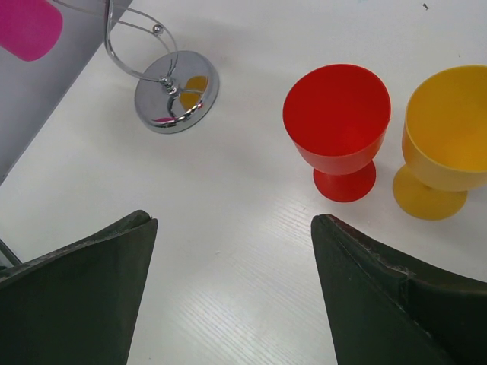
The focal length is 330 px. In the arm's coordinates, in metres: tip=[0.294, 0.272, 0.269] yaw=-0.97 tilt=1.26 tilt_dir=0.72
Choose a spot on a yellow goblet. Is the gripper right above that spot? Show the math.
Yellow goblet: pixel (476, 113)
Where the gripper would land: (312, 274)
Error right in the picture ≈ 0.156 m
Error up in the picture ≈ 0.107 m
Picture right, in the arm's axes = (cos(yaw), sin(yaw)) = (cos(-0.97), sin(-0.97)) = (0.565, -0.825)
Picture up, in the arm's axes = (-sin(yaw), cos(yaw)) = (0.825, 0.565)
Move = error right × picture right + error up × picture up = 0.156 × (0.565, -0.825) + 0.107 × (0.825, 0.565) = (0.176, -0.068) m
Target = tip + move = (0.294, 0.272) + (0.176, -0.068) = (0.470, 0.204) m
Length of the move = √(0.176² + (-0.068)²) = 0.189 m
Lined up (within 0.02 m)? 0.189 ≥ 0.02, so no
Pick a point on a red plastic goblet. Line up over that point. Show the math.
Red plastic goblet: pixel (338, 100)
Where the gripper would land: (312, 274)
Error right in the picture ≈ 0.052 m
Error up in the picture ≈ 0.133 m
Picture right, in the arm's axes = (cos(yaw), sin(yaw)) = (cos(-0.97), sin(-0.97)) = (0.565, -0.825)
Picture up, in the arm's axes = (-sin(yaw), cos(yaw)) = (0.825, 0.565)
Move = error right × picture right + error up × picture up = 0.052 × (0.565, -0.825) + 0.133 × (0.825, 0.565) = (0.139, 0.032) m
Target = tip + move = (0.294, 0.272) + (0.139, 0.032) = (0.433, 0.304) m
Length of the move = √(0.139² + 0.032²) = 0.143 m
Lined up already (within 0.02 m)? 0.143 ≥ 0.02, so no
